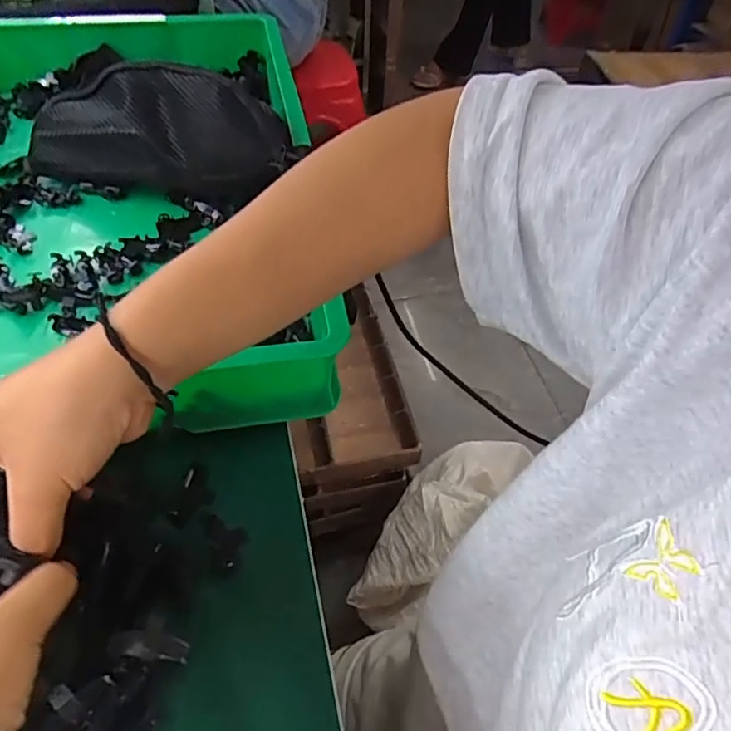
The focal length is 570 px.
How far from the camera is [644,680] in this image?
204mm

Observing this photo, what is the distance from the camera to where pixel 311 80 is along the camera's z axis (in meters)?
1.433

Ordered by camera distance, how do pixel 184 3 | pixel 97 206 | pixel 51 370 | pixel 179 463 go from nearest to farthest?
pixel 51 370
pixel 179 463
pixel 97 206
pixel 184 3

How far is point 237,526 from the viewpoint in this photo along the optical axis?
0.357 m

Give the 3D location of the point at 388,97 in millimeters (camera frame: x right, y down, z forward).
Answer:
(94, -1098, 2325)

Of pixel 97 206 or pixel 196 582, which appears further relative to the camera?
pixel 97 206

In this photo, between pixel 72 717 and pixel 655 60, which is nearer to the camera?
pixel 72 717

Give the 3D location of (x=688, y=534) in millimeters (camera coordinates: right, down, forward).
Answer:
(117, 61, 206)

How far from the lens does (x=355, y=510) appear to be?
3.304ft

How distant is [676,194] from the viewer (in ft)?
0.742

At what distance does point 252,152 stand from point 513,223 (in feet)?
0.931

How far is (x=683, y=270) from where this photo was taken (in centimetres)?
22.5

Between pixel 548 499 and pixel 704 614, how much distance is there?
10.5cm

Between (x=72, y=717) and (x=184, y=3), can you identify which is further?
(x=184, y=3)

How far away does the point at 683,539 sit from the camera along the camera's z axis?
0.206 meters

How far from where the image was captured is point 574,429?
0.270 metres

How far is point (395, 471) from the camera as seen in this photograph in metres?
0.979

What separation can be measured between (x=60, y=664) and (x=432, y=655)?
0.230m

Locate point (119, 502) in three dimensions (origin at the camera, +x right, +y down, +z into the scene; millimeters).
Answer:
(-154, 85, 355)

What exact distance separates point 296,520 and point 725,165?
11.39 inches

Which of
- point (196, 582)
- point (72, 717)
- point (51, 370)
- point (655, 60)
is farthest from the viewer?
point (655, 60)

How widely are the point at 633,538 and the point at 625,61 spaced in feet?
5.109

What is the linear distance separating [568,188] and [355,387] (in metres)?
0.851
